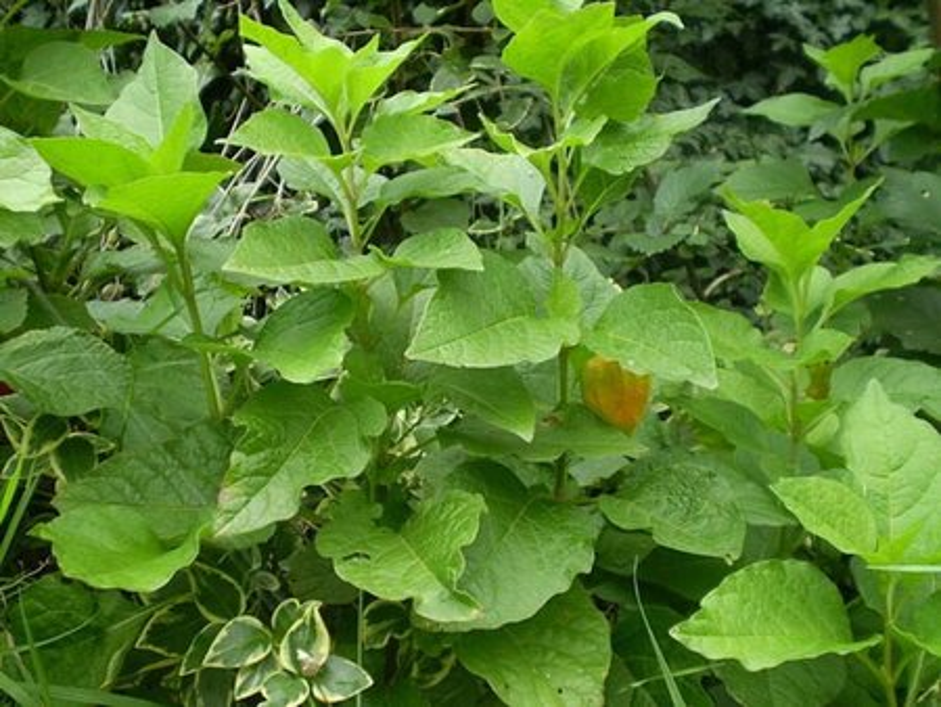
**Is it more than 59 cm from the camera to the broad green leaf seen at 770,618?**
yes

**What's the 3D distance the green stem seen at 197,329 to the orange lantern husk seen at 615,392? Answer in centimeters. Number only.**
23.4

**Please verify whether the lens is less than 150 cm from the green stem seen at 197,329.**
yes

**Could you tell me how far apart the broad green leaf seen at 770,618 and pixel 162,375 really are? Answer in centimeters. Number only.**
38.8

